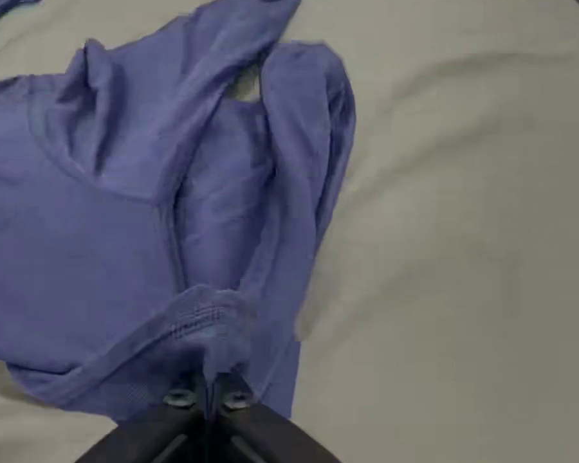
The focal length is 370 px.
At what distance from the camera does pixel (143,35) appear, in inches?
around 10.7 in

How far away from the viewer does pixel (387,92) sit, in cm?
around 27.9 cm

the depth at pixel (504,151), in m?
around 0.275 m

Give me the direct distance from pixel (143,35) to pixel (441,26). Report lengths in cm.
around 32.6 cm

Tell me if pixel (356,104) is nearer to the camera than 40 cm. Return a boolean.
true

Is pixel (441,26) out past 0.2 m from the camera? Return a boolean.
true

